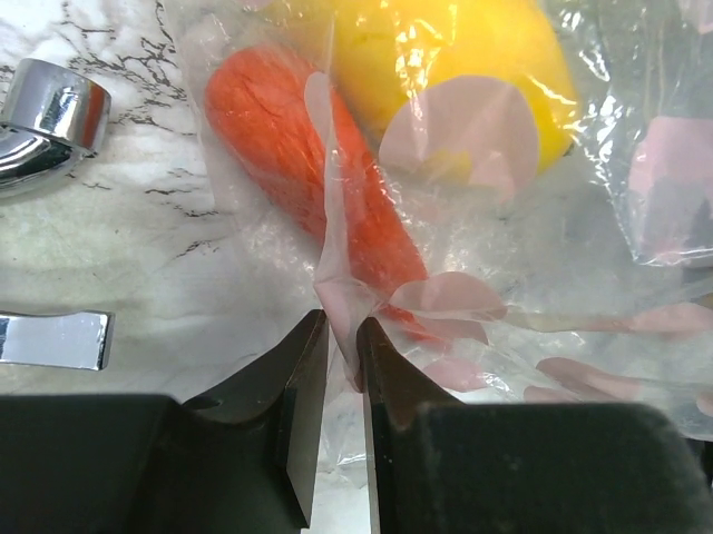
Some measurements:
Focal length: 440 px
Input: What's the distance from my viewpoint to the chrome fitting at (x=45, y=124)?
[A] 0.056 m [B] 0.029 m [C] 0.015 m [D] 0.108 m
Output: D
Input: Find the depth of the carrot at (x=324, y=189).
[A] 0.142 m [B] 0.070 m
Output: A
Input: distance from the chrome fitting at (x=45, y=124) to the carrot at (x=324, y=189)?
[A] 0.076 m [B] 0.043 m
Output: A
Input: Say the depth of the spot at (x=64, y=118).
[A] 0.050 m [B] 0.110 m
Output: B
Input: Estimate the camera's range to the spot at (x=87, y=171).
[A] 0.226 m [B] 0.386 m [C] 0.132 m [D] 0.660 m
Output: C
